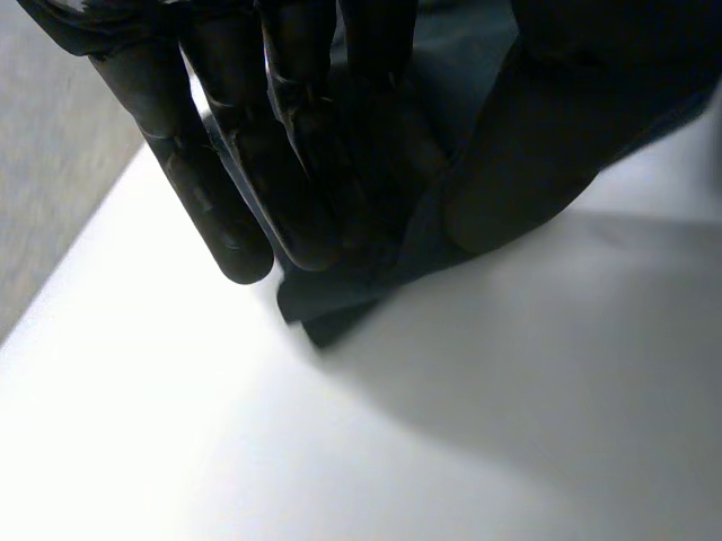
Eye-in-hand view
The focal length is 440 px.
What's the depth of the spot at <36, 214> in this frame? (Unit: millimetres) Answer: Approximately 450 mm.
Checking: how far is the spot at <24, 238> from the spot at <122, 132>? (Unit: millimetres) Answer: Somewhere around 150 mm.
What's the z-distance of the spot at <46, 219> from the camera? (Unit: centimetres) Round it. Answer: The camera is 46 cm from the spot at <46, 219>.
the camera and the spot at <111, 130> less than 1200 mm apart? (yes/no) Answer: Yes
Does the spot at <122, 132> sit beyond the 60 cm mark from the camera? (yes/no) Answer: No
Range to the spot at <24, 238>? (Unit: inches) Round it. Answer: The spot at <24, 238> sits about 18 in away.
